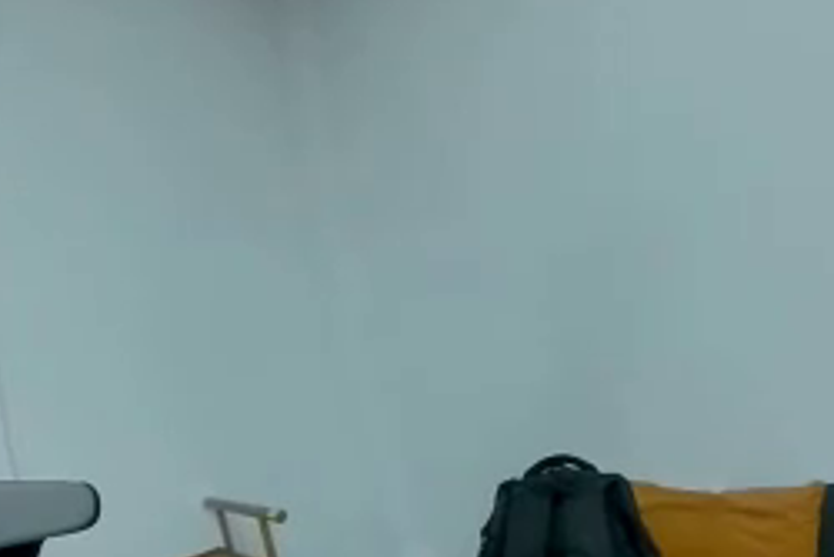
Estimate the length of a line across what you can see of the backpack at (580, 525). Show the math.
Real size: about 27.8 cm
Edges: (490, 511), (648, 537)
Size in the image = sqrt((648 - 490)^2 + (537 - 511)^2) = 160 px
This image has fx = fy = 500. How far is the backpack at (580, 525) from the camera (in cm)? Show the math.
Depth = focal length * real size / size in the image = 500 * 27.8 / 160 = 86.9 cm
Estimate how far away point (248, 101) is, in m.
1.318
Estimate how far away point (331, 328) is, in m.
1.474
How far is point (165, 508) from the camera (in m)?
1.039
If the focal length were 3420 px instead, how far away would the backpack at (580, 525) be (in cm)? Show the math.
Depth = focal length * real size / size in the image = 3420 * 27.8 / 160 = 594.2 cm
